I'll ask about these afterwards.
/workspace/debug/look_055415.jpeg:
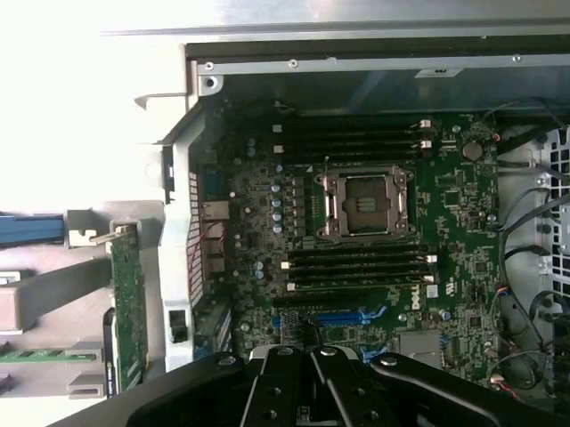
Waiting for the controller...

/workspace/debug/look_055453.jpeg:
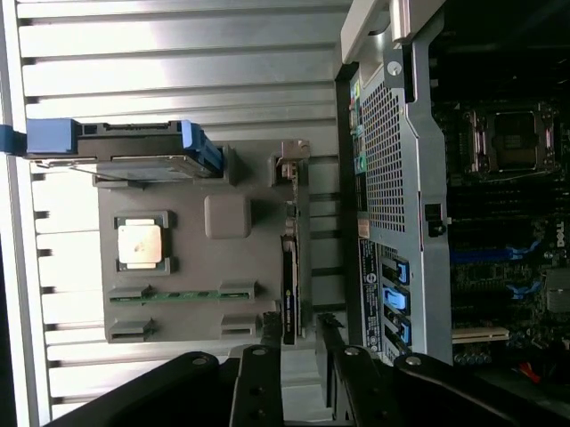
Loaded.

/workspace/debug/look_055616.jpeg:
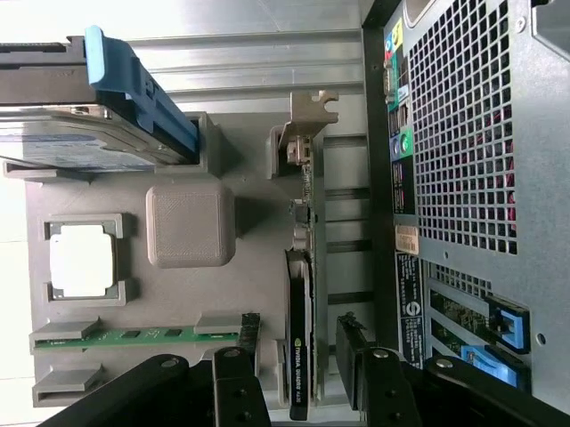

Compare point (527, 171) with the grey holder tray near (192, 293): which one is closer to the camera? point (527, 171)
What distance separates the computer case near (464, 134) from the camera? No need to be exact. about 16 centimetres
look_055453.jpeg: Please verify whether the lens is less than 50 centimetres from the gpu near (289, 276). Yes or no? yes
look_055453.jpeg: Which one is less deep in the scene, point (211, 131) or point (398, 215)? point (398, 215)
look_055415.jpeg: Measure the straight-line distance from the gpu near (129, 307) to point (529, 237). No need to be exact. about 42 centimetres
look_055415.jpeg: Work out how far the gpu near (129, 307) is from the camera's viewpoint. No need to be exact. about 32 centimetres
